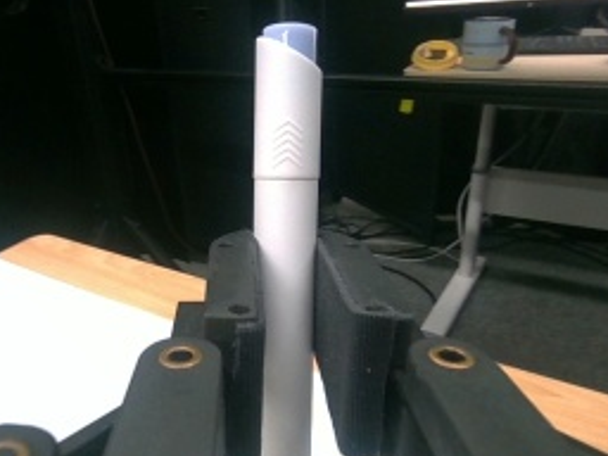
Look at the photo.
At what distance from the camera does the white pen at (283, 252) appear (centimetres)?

9.9 cm

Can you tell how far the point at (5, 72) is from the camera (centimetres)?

115.3 cm

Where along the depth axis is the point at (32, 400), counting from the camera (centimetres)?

36.9 cm

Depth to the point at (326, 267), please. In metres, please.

0.093 m

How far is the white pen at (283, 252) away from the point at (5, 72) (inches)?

52.2 in

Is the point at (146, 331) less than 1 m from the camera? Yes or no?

yes

